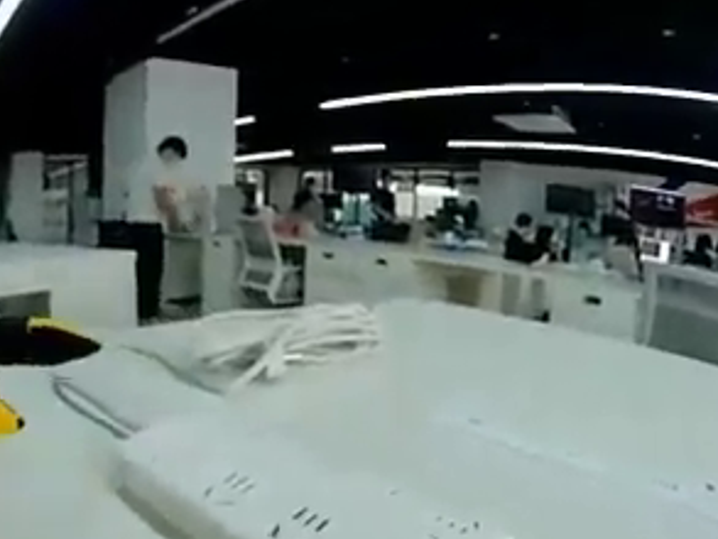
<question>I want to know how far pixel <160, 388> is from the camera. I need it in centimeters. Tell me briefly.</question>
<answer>The depth of pixel <160, 388> is 42.4 cm.</answer>
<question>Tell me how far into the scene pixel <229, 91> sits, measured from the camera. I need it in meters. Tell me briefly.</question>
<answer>Pixel <229, 91> has a depth from the camera of 4.853 m.</answer>
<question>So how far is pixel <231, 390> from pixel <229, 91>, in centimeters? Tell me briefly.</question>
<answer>The distance of pixel <231, 390> from pixel <229, 91> is about 494.1 cm.</answer>
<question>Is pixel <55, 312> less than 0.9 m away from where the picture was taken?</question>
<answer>no</answer>
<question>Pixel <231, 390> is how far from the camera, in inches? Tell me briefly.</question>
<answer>The distance from the camera to pixel <231, 390> is 17.0 in.</answer>
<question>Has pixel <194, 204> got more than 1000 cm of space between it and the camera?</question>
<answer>no</answer>
